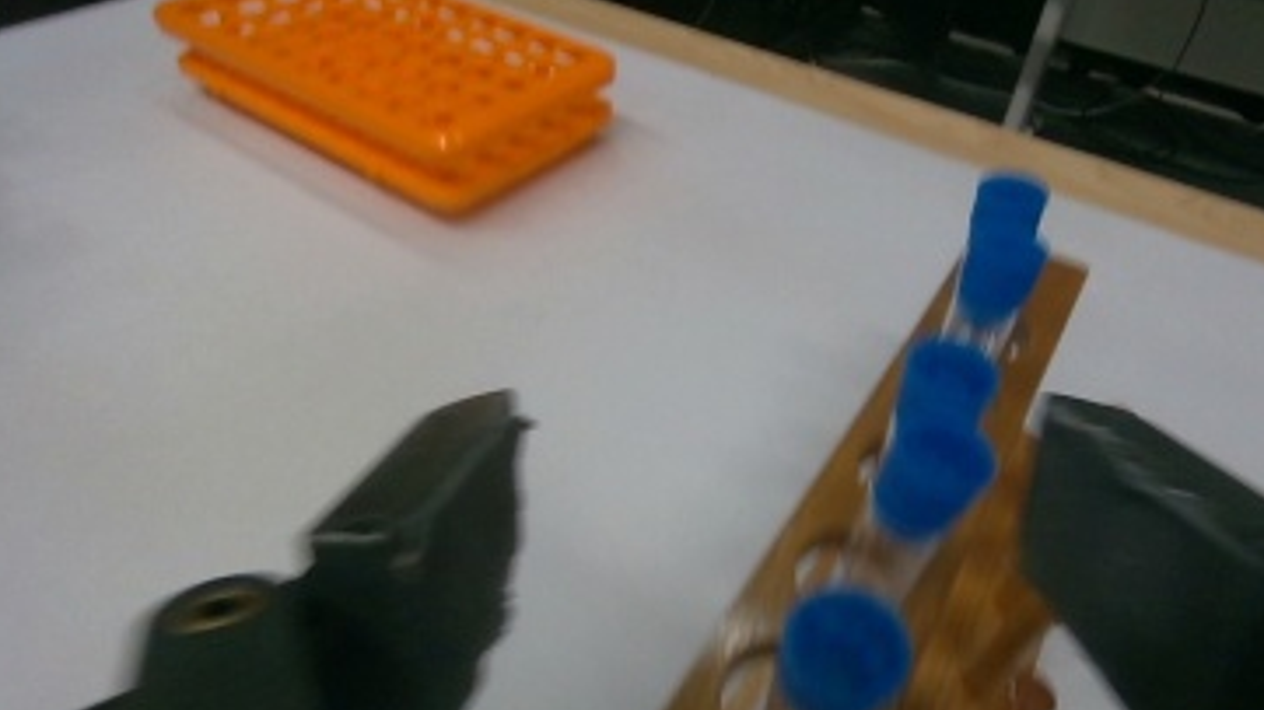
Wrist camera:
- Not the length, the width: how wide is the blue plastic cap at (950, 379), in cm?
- 1.6 centimeters
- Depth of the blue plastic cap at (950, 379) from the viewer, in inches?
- 5.2 inches
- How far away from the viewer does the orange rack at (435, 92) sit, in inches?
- 14.4 inches
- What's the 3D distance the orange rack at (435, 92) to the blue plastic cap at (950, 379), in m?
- 0.325 meters
